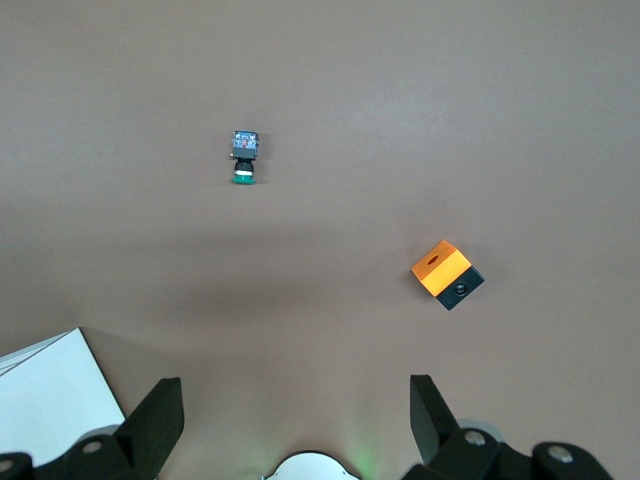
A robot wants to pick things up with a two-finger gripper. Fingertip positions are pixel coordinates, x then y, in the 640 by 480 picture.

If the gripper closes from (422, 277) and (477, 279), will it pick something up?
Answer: No

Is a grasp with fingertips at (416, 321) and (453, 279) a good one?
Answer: No

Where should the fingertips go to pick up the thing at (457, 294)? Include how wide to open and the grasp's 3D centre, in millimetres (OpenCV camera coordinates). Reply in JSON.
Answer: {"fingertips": [[425, 294], [470, 255]], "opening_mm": 90, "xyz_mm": [193, 52, 595]}

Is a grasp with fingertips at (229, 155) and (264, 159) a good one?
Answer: Yes

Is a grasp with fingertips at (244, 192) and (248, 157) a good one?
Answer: No

